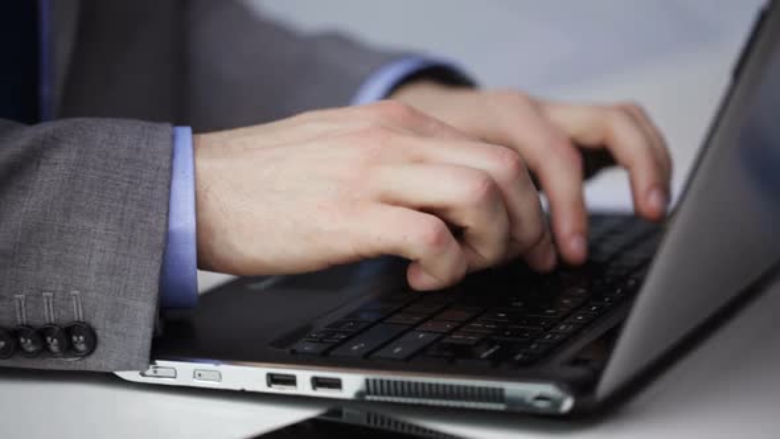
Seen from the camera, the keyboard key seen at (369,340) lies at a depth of 58.7 centimetres.
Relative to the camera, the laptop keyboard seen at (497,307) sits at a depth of 63.2 centimetres.
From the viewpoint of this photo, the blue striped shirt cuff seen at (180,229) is 63.4 centimetres away.
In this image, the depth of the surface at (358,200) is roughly 64.9 centimetres.
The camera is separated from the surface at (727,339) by 61.0 centimetres.
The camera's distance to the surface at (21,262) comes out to 60.9 centimetres.
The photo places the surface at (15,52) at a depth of 94.6 centimetres.
